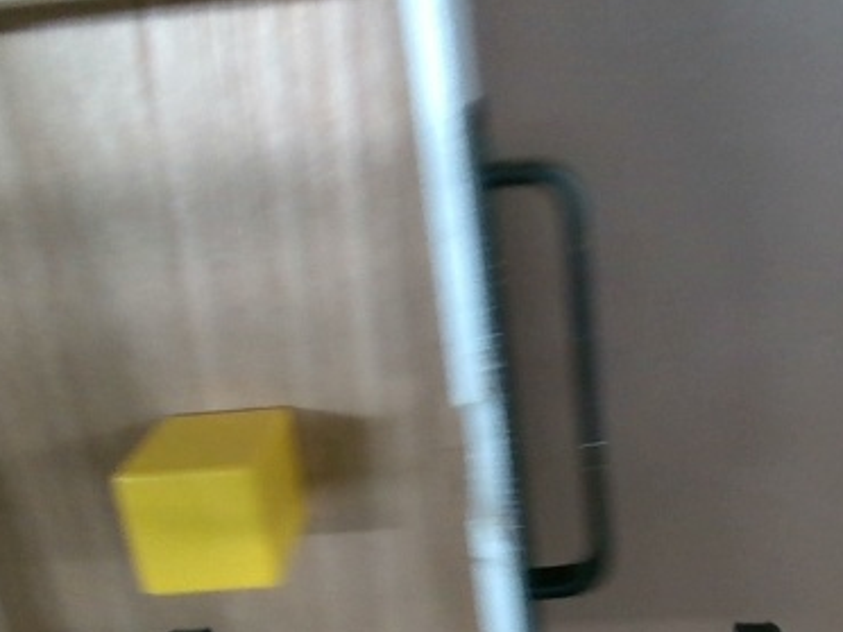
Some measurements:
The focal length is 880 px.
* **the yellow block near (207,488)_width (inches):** 2.5
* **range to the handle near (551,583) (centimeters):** 33.6
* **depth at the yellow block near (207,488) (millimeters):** 287
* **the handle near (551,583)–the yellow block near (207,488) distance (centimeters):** 13.2
